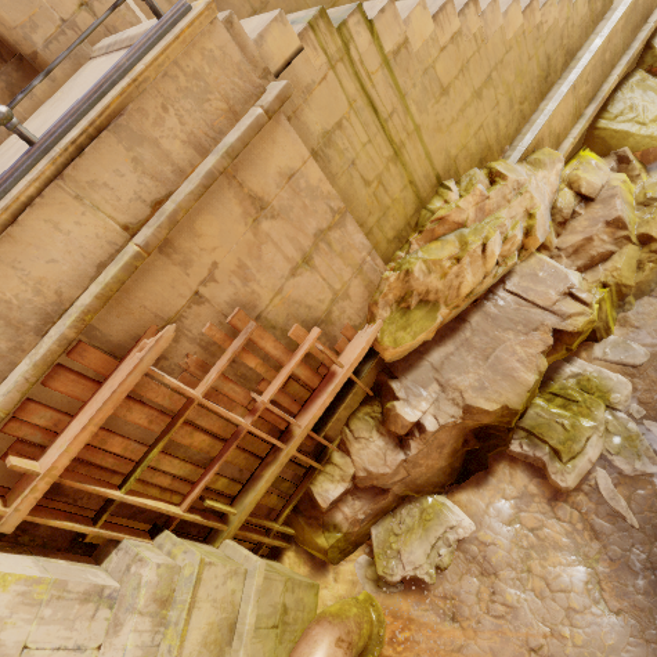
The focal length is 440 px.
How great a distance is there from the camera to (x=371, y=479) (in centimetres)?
493

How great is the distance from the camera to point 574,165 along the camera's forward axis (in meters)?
6.17

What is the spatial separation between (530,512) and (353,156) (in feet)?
13.5

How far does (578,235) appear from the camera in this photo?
5601mm

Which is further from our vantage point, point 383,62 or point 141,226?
point 383,62

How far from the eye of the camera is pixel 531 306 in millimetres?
5043

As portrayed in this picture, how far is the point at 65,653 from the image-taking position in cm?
305

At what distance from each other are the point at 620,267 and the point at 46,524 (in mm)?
6494

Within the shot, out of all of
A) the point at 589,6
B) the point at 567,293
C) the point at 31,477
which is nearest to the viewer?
the point at 31,477

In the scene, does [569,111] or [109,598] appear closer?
[109,598]

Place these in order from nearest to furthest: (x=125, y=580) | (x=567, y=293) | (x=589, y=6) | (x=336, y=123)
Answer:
(x=125, y=580)
(x=336, y=123)
(x=567, y=293)
(x=589, y=6)

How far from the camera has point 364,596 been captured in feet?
15.6

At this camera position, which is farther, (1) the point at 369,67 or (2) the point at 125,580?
(1) the point at 369,67

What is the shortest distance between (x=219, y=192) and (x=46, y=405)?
1939 mm

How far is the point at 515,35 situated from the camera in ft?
16.6

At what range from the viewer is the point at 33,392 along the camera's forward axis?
3.12 meters

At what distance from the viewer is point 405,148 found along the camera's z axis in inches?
180

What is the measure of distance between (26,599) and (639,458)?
544cm

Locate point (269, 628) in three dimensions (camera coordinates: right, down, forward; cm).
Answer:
(-54, 279, 414)

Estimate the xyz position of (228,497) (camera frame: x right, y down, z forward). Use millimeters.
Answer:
(-984, 1699, 4517)

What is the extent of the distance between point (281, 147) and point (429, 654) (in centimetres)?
495

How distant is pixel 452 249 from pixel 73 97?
3763 mm

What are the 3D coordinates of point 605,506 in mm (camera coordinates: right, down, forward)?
(2920, 1877, 4454)
